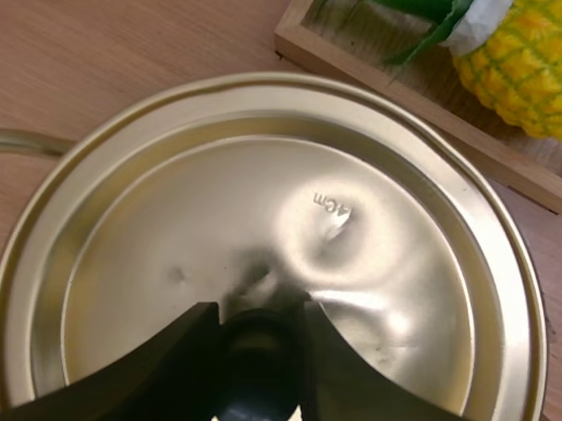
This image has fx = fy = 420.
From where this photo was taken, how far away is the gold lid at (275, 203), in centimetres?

13.6 centimetres

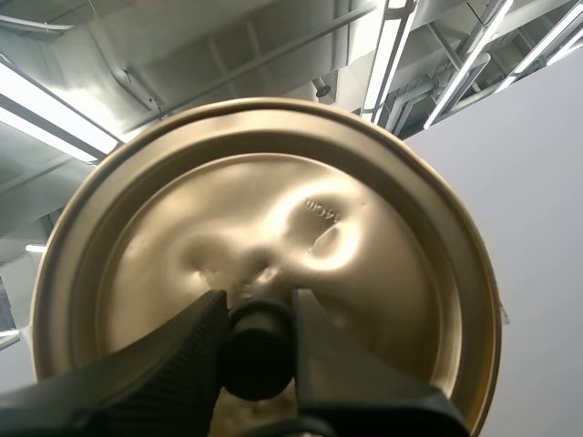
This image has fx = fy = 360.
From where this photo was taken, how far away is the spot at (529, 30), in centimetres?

309.8 centimetres

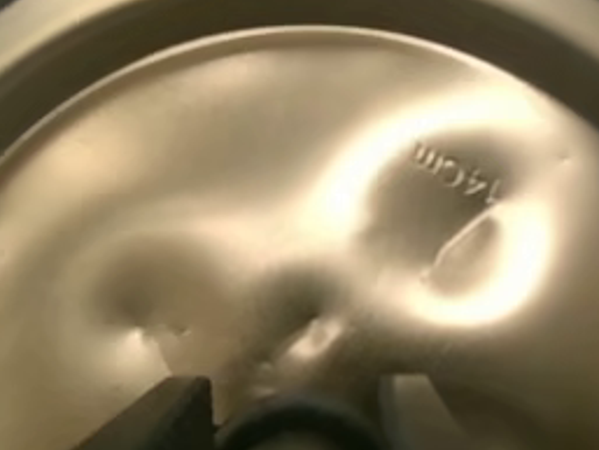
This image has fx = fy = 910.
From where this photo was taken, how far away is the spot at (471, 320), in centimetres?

13.5 centimetres

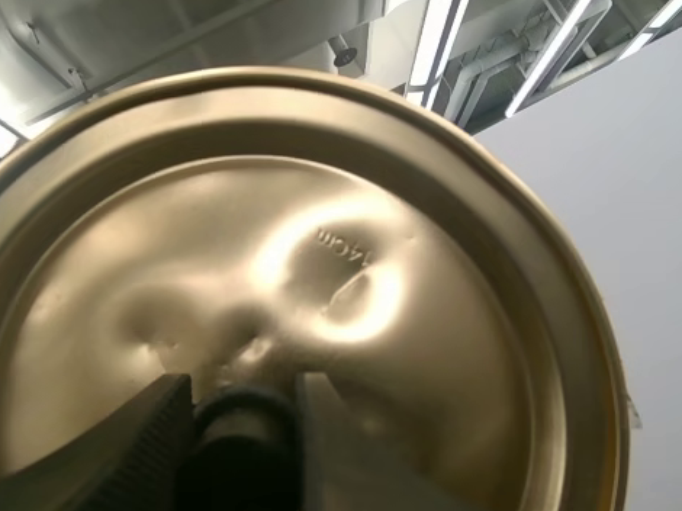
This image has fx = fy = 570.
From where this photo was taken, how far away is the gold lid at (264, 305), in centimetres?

13.4 centimetres

